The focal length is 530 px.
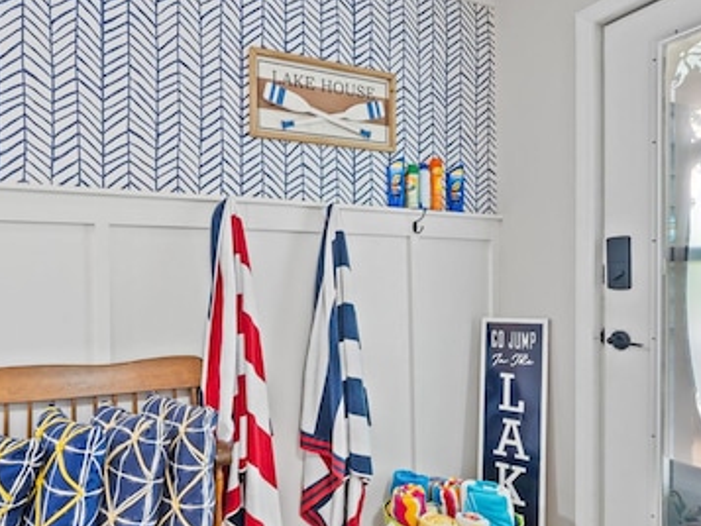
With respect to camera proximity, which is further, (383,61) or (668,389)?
(383,61)

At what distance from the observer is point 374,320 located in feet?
6.75

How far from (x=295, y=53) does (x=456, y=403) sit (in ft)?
4.99

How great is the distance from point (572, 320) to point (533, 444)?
49 cm

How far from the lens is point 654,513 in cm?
185

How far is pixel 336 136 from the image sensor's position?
2036mm

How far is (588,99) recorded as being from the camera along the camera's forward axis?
6.69 feet

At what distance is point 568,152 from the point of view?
2107mm

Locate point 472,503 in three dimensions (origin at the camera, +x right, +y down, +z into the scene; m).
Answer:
(0.41, 0.84, 1.89)

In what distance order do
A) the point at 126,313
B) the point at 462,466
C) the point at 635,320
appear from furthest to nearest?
the point at 462,466, the point at 635,320, the point at 126,313

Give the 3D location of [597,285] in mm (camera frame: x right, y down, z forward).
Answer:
(880, 83, 2025)

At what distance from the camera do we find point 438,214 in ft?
7.23

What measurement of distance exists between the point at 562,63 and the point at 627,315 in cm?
97

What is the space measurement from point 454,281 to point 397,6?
1137 mm

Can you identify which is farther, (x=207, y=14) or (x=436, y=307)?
(x=436, y=307)

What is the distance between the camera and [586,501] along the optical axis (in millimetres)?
2020

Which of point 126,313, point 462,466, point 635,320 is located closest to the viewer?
point 126,313

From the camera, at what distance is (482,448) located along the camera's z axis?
224 cm

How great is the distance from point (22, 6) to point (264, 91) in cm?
78

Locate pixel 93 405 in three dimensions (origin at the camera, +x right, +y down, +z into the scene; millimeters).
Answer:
(-783, 431, 1535)

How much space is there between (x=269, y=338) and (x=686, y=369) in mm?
1343

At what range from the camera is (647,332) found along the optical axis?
1.88 m

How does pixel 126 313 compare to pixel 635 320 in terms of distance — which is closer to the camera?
pixel 126 313
